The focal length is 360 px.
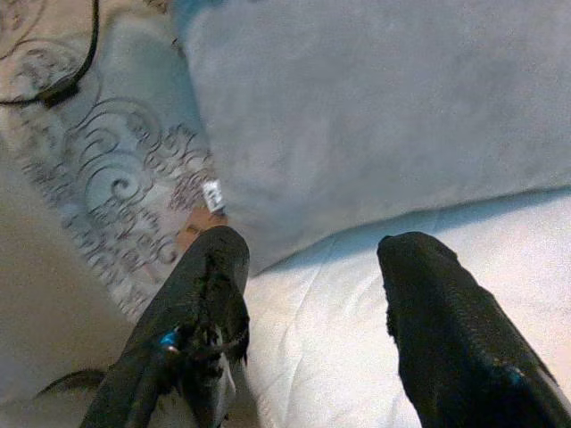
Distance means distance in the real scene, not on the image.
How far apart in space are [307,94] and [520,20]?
17.0cm

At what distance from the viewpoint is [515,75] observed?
0.940 ft

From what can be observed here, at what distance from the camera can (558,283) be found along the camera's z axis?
274 millimetres

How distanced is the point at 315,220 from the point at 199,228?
0.370 ft

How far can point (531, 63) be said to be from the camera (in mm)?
283

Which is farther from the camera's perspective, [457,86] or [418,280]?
[457,86]

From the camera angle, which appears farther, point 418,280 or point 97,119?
point 97,119

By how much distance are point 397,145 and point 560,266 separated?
15.9 cm

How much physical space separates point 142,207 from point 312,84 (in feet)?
0.615

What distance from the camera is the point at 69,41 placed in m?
0.296

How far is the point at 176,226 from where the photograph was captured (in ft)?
1.123

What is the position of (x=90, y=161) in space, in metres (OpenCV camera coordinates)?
(-0.177, -0.044, 0.326)

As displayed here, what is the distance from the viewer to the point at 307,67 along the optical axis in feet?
0.998

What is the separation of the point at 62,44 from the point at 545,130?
41.4 cm

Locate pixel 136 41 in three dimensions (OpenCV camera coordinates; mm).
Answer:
(-121, -139, 294)

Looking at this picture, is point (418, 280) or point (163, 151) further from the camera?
point (163, 151)

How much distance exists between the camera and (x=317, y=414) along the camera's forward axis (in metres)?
0.256

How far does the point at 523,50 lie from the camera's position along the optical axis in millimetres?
280

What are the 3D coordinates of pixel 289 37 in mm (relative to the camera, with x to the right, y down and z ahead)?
(4, -143, 298)

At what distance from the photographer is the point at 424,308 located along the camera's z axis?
0.073 m

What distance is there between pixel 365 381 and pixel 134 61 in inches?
12.21
